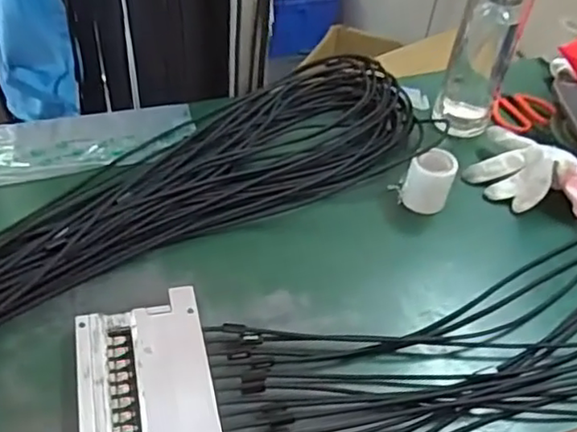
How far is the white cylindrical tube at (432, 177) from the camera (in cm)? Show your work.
Edges: (441, 148), (415, 213)
Physical span ~ 7.1 cm
Span in the image = sqrt((441 - 415)**2 + (213 - 148)**2) = 70 px
Focal length ~ 630 px
Distance = focal length * physical span / span in the image = 630 * 7.1 / 70 = 63.9 cm
